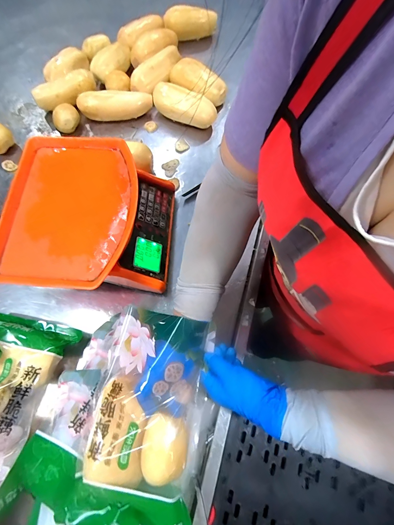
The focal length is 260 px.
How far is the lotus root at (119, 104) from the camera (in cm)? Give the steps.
Edges: (76, 105), (153, 105)
Real span ≈ 18.7 cm
Span in the image = 153 - 76 = 77 px
Depth = focal length × real span / span in the image = 260 × 18.7 / 77 = 63.1 cm
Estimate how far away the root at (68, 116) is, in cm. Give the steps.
Edges: (66, 103), (66, 134)
Real span ≈ 7.8 cm
Span in the image = 134 - 103 = 31 px
Depth = focal length × real span / span in the image = 260 × 7.8 / 31 = 65.4 cm
